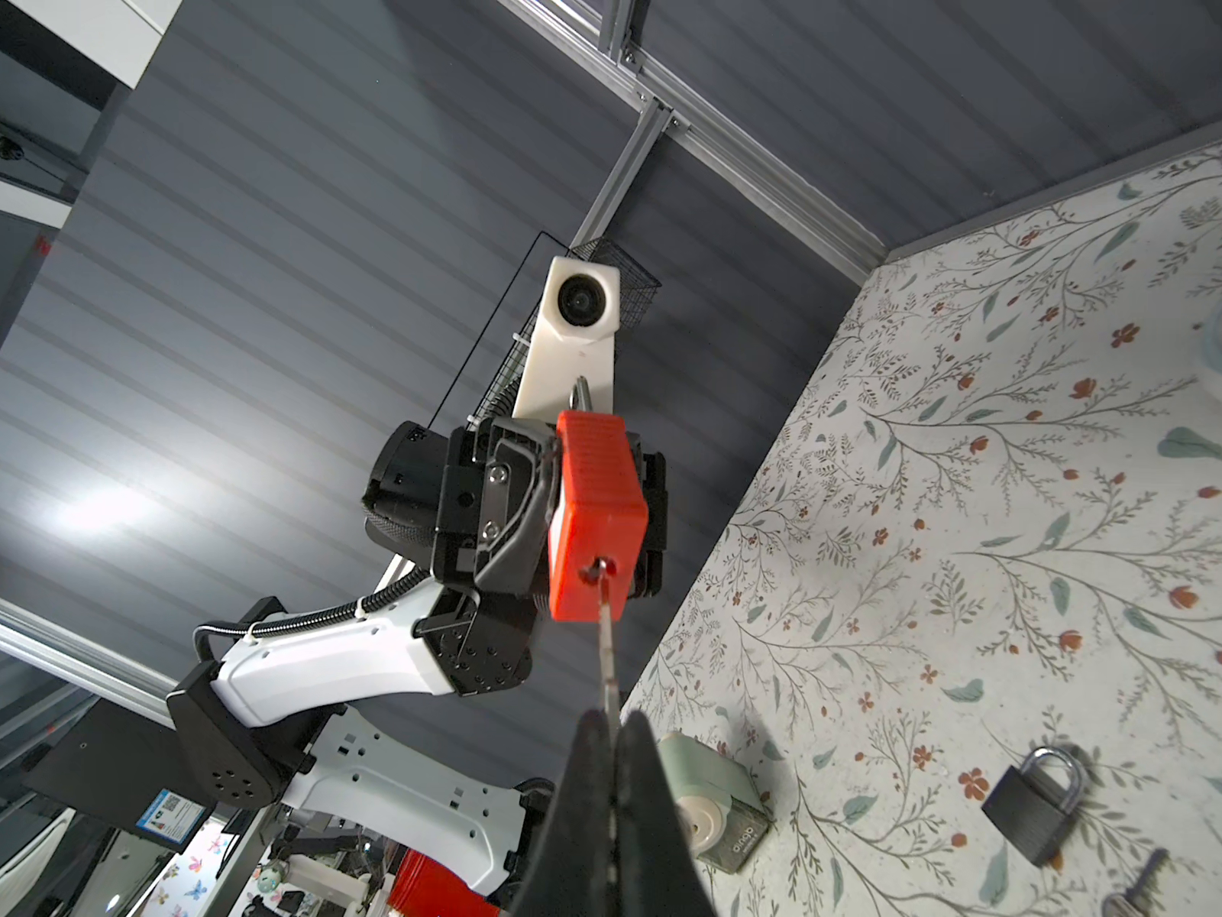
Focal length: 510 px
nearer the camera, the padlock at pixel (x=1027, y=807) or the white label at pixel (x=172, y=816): padlock
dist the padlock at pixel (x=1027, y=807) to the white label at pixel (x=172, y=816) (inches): 40.4
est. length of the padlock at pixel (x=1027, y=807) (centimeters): 5.1
